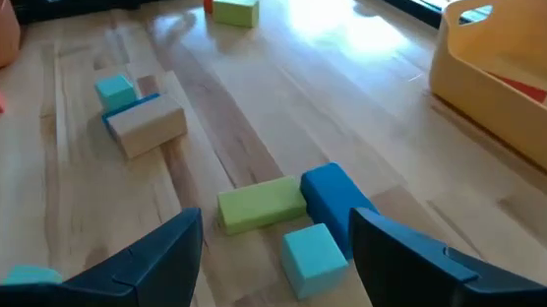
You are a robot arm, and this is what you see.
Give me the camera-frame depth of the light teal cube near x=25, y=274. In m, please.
Close to 0.196 m.
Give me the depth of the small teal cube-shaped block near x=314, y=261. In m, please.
Close to 0.185 m.
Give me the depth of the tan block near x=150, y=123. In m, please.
Close to 0.272 m.
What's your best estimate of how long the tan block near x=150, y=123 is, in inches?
Probably 2.4 in.
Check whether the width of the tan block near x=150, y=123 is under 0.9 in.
no
